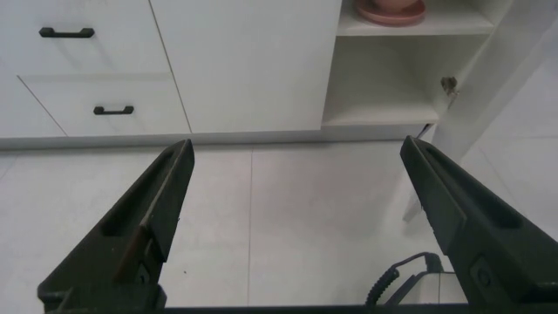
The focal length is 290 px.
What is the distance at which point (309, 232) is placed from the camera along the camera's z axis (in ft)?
2.563

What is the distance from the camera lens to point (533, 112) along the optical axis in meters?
1.172

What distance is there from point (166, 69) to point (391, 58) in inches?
33.37

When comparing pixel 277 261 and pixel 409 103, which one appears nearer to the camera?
pixel 277 261

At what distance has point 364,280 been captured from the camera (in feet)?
2.301

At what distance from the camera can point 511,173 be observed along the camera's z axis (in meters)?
0.960

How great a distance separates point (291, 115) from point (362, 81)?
346 millimetres

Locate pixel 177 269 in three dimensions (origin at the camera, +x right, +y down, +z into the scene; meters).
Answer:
(-0.252, 0.273, 0.712)

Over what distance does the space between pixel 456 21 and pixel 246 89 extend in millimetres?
537

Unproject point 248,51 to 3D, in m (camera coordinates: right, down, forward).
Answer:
(-0.069, -0.257, 0.663)

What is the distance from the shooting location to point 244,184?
874mm

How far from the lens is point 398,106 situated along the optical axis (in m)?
0.918

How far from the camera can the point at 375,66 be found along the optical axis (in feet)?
3.472

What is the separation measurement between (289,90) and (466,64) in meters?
0.477

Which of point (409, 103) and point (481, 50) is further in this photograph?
point (409, 103)

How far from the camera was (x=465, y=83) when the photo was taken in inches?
29.81

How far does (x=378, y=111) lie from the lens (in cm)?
89.7

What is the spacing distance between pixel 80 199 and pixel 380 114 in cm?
93.7

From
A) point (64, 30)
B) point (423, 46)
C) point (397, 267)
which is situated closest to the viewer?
point (64, 30)

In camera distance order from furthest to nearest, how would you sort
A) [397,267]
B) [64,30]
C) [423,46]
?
[423,46] > [397,267] > [64,30]

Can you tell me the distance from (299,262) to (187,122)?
0.498 metres

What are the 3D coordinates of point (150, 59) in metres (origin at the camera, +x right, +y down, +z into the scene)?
(-0.297, -0.239, 0.661)
